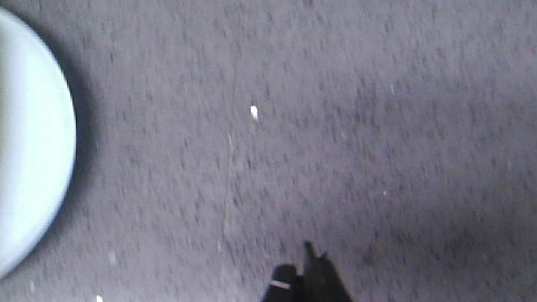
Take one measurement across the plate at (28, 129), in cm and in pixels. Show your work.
True span ≈ 14.1 cm
Edges: (3, 275), (28, 27)
Span in the image = √((28 − 3)² + (275 − 27)²) = 249 px
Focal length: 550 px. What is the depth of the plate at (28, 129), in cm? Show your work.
Distance = focal length × true span / span in the image = 550 × 14.1 / 249 = 31.1 cm
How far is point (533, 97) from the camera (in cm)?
33.0
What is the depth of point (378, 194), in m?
0.320
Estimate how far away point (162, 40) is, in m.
0.339
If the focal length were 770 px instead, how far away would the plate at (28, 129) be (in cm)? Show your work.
Distance = focal length × true span / span in the image = 770 × 14.1 / 249 = 43.6 cm
